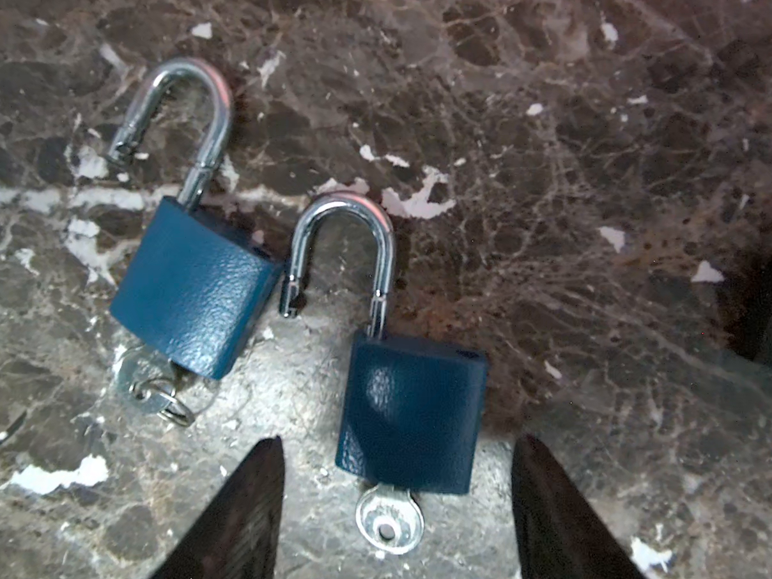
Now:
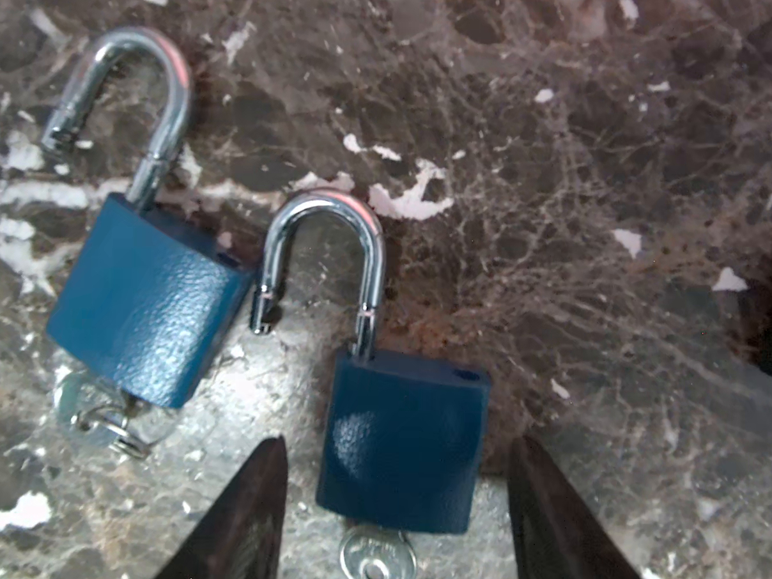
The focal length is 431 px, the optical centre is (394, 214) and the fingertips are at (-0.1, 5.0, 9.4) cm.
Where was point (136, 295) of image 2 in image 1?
[185, 282]
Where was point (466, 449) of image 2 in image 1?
[467, 420]
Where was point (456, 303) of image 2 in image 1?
[459, 292]
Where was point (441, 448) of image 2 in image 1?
[444, 418]
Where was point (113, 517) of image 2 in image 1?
[160, 478]
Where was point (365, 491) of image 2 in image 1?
[378, 457]
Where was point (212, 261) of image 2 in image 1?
[248, 253]
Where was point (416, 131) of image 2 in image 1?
[422, 142]
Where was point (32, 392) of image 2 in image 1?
[94, 367]
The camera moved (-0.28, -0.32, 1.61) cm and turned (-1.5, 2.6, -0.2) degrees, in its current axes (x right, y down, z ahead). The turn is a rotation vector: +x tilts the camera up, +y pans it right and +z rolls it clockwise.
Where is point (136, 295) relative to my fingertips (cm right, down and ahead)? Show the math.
Same point in image 1: (185, 282)
Lens distortion: small
Without the rotation = (185, 282) rotated by (1.5, -2.6, 0.2) degrees = (161, 271)
Parallax in x = 161 - 136 = 25 px
Pixels from centre = 161 - 394 = -233 px
Depth = (focal length × move right - pixels from centre × move ahead) / parallax = (431 × (-0.28) - (-233) × 1.61) / 25 = (-120.68 - (-375.13)) / 25 = 254.45 / 25 = 10.2 cm
Right of the camera = (x - centre x) × depth / focal length = (136 - 394) × 10.2 / 431 = -6.1 cm
Down from the camera = (y - centre y) × depth / focal length = (295 - 214) × 10.2 / 431 = 1.9 cm
Offset = (right, down, depth) - fingertips = (-6.1, 1.9, 10.2) - (-0.1, 5.0, 9.4) = (-6.0, -3.1, 0.8) cm
Between the fingers? no
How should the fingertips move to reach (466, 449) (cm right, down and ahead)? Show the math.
Same point in image 1: (467, 420)
Lens distortion: small
Without the rotation = (467, 420) rotated by (1.5, -2.6, 0.2) degrees = (446, 405)
Parallax in y = 405 - 449 = -44 px
Pixels from centre = 405 - 214 = 191 px
Depth = (focal length × move down - pixels from centre × move ahead) / parallax = (431 × (-0.32) - 191 × 1.61) / (-44) = (-137.92 - 307.51) / (-44) = -445.43 / (-44) = 10.1 cm
Right of the camera ≈ 1.7 cm
Down from the camera ≈ 5.1 cm
Offset = (right, down, depth) - fingertips = (1.7, 5.1, 10.1) - (-0.1, 5.0, 9.4) = (1.8, 0.1, 0.7) cm
Between the fingers? maybe
